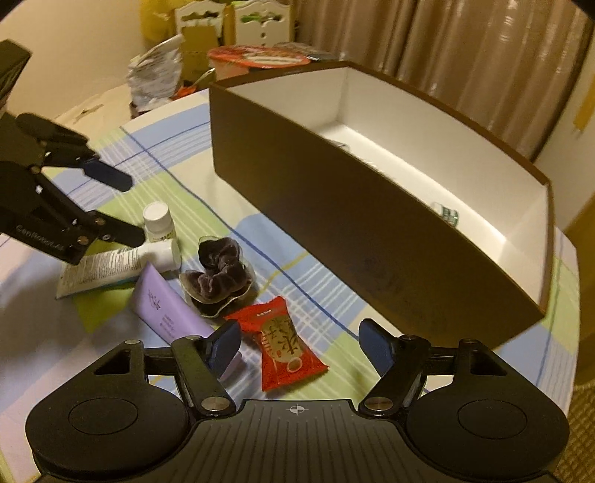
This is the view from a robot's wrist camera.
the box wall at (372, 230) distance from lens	187 mm
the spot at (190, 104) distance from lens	431 mm
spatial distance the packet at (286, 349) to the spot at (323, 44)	1684 mm
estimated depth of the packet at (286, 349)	180 mm
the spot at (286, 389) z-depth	185 mm
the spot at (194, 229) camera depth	264 mm
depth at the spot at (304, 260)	258 mm
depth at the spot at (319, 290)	240 mm
